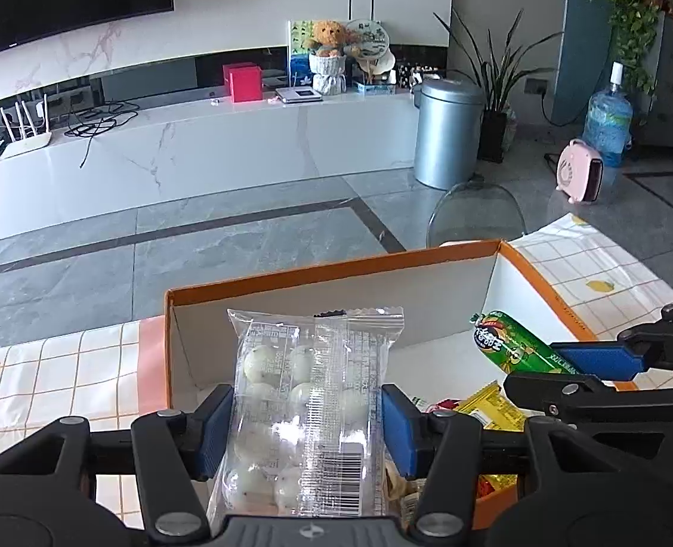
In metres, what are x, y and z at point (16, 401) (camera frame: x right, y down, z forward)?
(-0.311, 0.124, 0.338)

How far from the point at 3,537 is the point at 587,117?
103.66 inches

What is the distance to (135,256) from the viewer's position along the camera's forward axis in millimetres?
1271

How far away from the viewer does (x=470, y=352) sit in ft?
1.380

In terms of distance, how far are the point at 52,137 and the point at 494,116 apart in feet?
6.035

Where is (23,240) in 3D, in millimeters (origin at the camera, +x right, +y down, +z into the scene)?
(-1144, -131, 1336)

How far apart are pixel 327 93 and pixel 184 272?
35.69 inches

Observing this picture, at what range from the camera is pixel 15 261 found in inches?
48.67

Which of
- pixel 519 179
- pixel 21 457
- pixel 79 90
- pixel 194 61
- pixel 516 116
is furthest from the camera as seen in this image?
pixel 516 116

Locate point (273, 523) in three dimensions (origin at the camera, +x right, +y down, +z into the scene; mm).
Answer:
(-9, 38, 60)

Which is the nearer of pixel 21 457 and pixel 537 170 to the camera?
pixel 21 457

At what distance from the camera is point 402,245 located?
53.31 inches

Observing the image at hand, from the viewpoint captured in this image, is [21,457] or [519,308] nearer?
[21,457]

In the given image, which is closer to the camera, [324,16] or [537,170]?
[324,16]

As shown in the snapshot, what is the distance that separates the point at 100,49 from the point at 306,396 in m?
1.723

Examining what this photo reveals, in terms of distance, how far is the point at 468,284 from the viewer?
1.330 ft

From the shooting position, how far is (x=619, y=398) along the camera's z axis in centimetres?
12.1

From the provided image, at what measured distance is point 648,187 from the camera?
1.903 metres

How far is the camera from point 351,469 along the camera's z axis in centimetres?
12.7

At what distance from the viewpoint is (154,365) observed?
0.390 m

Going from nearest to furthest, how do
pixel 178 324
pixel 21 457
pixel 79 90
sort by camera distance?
pixel 21 457 < pixel 178 324 < pixel 79 90

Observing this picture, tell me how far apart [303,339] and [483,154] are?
78.74 inches

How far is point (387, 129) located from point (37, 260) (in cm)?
138.4
